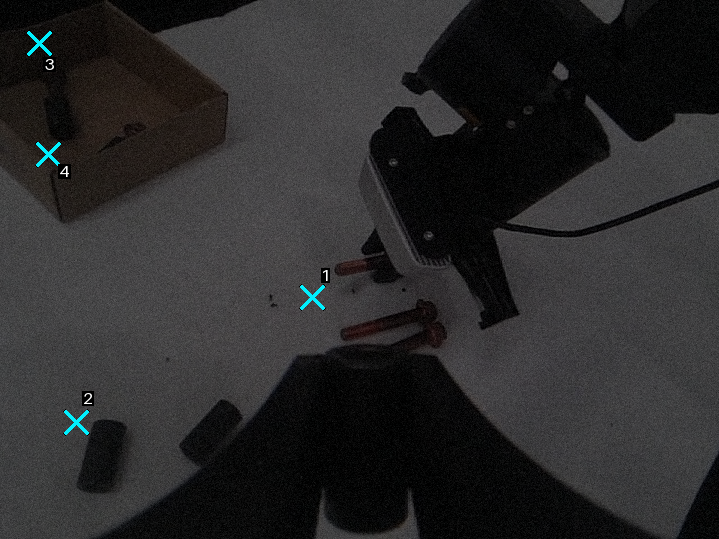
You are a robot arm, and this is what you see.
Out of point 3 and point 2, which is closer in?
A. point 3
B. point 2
B. point 2

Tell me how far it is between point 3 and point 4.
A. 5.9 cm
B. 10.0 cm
B. 10.0 cm

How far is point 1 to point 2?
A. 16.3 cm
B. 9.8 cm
A. 16.3 cm

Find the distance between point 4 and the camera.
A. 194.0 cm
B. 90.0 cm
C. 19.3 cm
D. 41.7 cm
D. 41.7 cm

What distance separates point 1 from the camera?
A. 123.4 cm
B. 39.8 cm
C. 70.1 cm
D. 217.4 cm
B. 39.8 cm

